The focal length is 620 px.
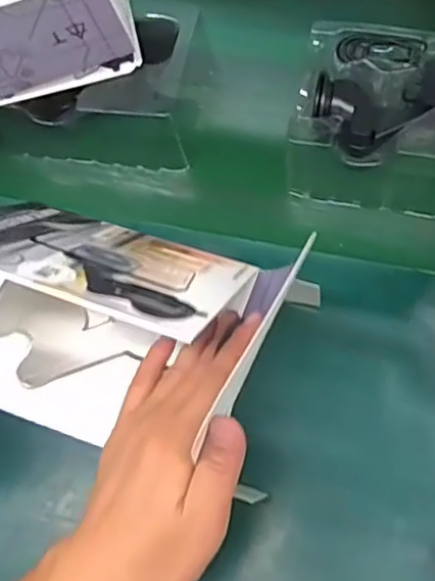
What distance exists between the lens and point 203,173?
0.645 metres

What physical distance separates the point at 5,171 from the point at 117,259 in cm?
31.1

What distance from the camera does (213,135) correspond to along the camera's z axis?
0.632 m

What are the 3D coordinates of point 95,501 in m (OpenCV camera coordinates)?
(-0.069, 0.117, 0.394)

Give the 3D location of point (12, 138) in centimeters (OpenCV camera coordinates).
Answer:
(-21.1, -16.0, 63.8)

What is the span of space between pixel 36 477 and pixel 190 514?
21.8 cm

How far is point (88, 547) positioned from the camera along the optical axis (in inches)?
14.79

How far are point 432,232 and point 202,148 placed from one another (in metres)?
0.247

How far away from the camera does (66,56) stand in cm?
53.8

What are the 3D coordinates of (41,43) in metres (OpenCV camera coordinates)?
(-0.155, -0.217, 0.524)

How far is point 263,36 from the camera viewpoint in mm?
816

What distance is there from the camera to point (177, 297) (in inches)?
15.16

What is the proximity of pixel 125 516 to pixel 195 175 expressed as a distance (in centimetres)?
36.8

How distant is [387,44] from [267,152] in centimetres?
16.3

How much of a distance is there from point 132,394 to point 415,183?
32.7 centimetres

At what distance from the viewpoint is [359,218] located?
591 millimetres

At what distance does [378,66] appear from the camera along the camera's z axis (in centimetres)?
55.7

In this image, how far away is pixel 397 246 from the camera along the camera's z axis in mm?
587
